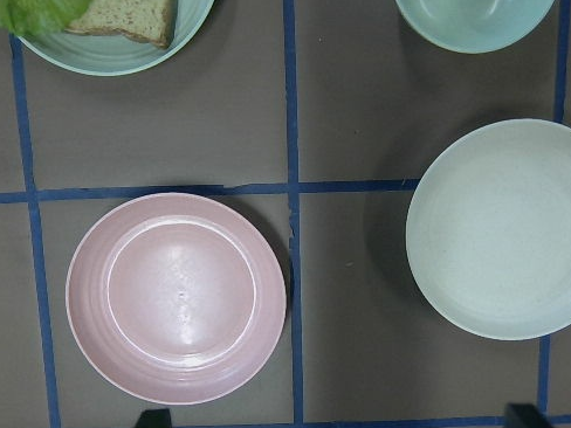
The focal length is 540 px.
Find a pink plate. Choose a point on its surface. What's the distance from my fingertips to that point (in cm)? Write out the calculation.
Where the fingertips would meet: pixel (334, 418), depth ≈ 16.0 cm
Pink plate: pixel (176, 292), depth ≈ 51.6 cm
Ahead = object depth - fingertip depth = 51.6 - 16.0 = 35.6 cm
Right of the fingertips ≈ -12.4 cm
Down from the fingertips ≈ 1.0 cm
Straight-line distance = √(ahead² + right² + down²) = √(35.6² + (-12.4)² + 1.0²) = 37.7 cm
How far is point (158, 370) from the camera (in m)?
0.528
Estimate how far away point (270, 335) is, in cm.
51.7
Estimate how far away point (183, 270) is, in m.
0.512
